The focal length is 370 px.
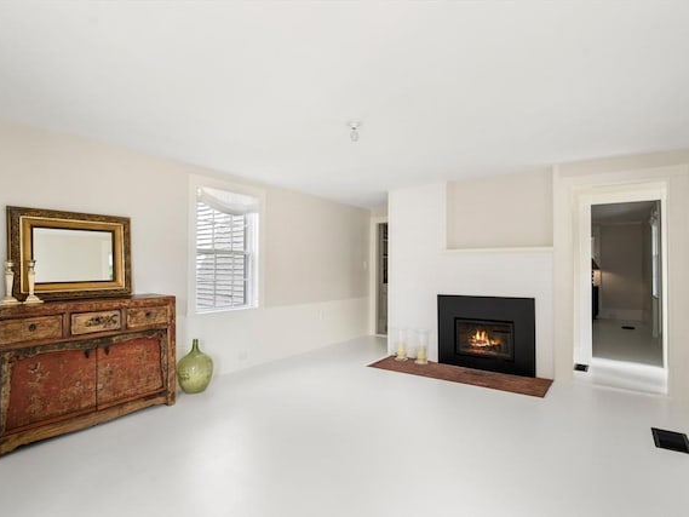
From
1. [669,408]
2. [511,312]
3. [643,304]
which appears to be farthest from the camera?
[643,304]

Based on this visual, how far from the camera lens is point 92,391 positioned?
2.87 m

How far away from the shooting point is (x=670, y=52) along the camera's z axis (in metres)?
1.80

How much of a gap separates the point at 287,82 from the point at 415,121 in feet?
3.42

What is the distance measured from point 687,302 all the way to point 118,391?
16.5 feet

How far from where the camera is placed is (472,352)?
4.48 metres

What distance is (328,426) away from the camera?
2.81 meters

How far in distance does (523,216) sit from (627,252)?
6.93 meters

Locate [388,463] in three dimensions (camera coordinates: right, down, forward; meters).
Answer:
(0.28, 1.28, 2.28)

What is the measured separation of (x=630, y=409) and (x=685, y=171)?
225 cm

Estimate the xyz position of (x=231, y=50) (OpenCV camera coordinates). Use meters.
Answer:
(-0.57, -1.06, 1.88)

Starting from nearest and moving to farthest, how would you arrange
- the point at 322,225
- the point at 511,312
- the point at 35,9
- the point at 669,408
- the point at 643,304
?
the point at 35,9 → the point at 669,408 → the point at 511,312 → the point at 322,225 → the point at 643,304

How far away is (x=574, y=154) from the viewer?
3.52m

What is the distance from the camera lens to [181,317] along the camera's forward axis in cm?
388

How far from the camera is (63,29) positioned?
5.74ft

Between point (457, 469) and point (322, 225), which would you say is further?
point (322, 225)

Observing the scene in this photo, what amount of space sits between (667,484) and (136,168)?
183 inches

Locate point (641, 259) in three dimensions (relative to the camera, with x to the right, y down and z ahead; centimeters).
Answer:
(745, 3, 885)

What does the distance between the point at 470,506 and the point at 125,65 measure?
9.74ft

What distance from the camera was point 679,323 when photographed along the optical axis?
3263mm

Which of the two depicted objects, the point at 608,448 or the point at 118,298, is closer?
the point at 608,448

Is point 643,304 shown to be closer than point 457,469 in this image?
No

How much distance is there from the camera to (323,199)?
5742 millimetres
